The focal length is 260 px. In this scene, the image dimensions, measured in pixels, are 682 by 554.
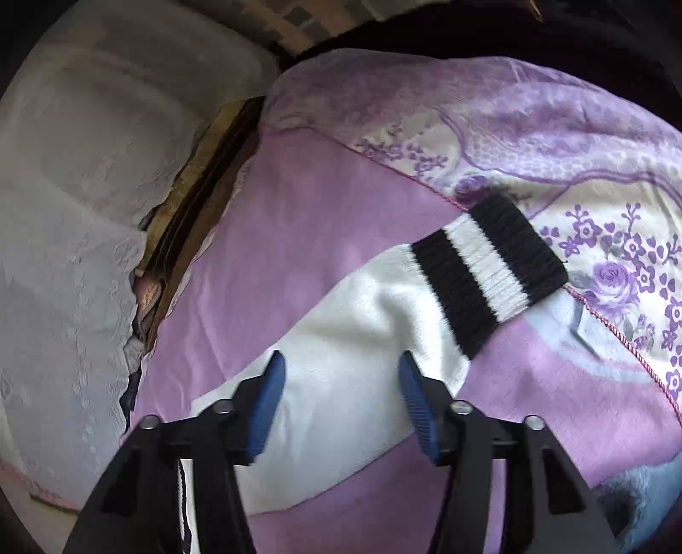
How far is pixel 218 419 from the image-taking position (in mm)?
69

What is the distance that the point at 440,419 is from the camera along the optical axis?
0.070 meters

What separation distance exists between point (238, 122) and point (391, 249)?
0.474 metres

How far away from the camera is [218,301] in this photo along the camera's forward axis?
0.254 metres

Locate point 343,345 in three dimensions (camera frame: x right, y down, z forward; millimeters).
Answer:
(1, 30, 143)

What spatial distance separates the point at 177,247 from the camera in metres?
0.468

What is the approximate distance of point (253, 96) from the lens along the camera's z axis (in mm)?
397

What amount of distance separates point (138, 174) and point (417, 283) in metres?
0.520

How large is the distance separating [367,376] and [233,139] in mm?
509

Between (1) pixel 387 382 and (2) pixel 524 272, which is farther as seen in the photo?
(1) pixel 387 382

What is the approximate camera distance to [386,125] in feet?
0.577

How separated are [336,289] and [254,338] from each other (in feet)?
0.298

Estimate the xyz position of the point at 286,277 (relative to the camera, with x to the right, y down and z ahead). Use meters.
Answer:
(-0.043, -0.011, 0.199)

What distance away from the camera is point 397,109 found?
17.2 cm

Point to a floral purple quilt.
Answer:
(554, 149)

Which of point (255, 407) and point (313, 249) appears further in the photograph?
point (313, 249)

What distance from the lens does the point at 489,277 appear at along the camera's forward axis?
0.100 meters

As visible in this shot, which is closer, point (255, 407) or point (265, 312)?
point (255, 407)
